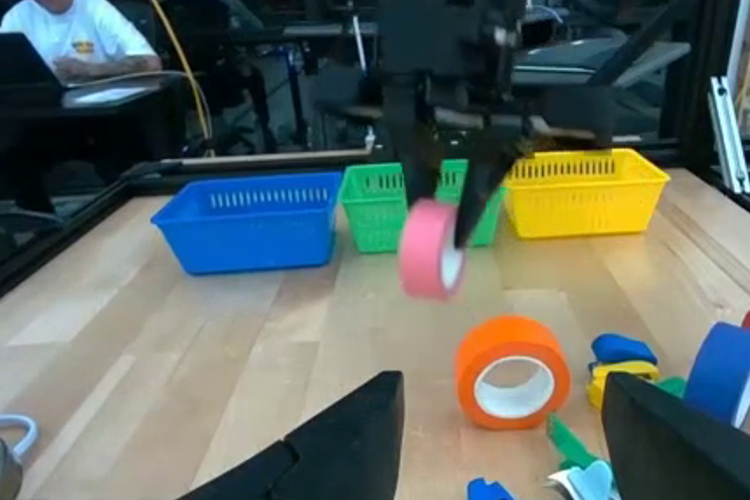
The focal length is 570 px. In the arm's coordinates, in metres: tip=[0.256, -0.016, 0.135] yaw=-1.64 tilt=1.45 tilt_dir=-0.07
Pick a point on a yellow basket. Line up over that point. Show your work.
Yellow basket: at (577, 193)
Going straight down, the gripper lands: below the picture
Error right in the picture ≈ 0.107 m
Error up in the picture ≈ 0.415 m
Picture right, in the arm's axes = (cos(yaw), sin(yaw)) = (cos(-1.64), sin(-1.64)) = (-0.069, -0.998)
Picture up, in the arm's axes = (-sin(yaw), cos(yaw)) = (0.998, -0.069)
Move = error right × picture right + error up × picture up = 0.107 × (-0.069, -0.998) + 0.415 × (0.998, -0.069) = (0.407, -0.135) m
Goal = tip + move = (0.256, -0.016) + (0.407, -0.135) = (0.663, -0.151) m
Distance to move = √(0.407² + (-0.135)²) = 0.429 m
Lined up before the move (within 0.02 m)? 0.429 ≥ 0.02, so no
